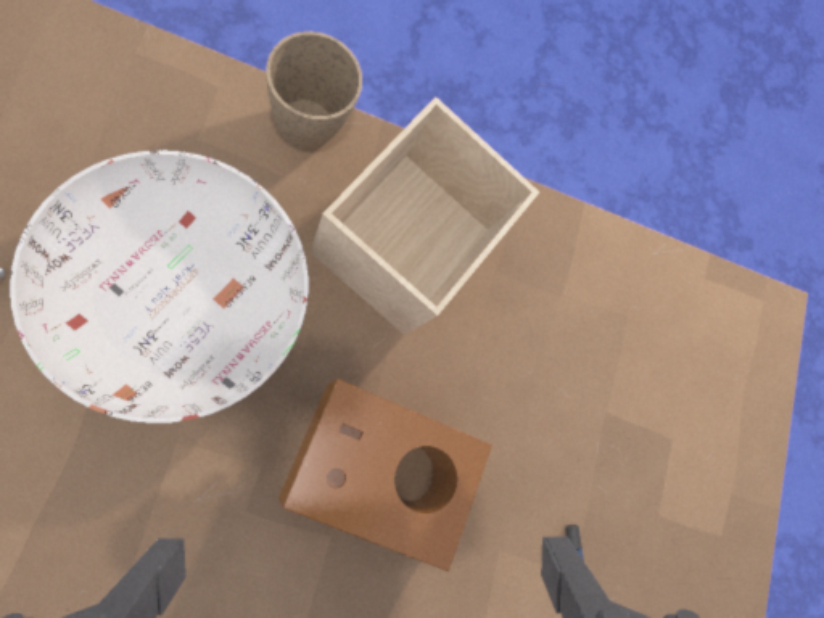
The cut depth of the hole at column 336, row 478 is 0.004 metres.
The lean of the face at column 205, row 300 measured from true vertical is 90 deg.
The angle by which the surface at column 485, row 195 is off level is 90 deg.
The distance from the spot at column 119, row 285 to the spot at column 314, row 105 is 0.150 metres.
